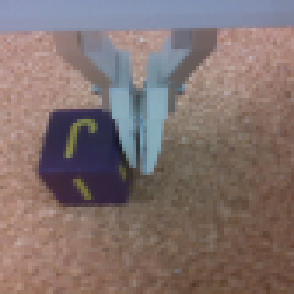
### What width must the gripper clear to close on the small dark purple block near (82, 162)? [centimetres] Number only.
3.5

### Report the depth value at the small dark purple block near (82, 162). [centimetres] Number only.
16.3

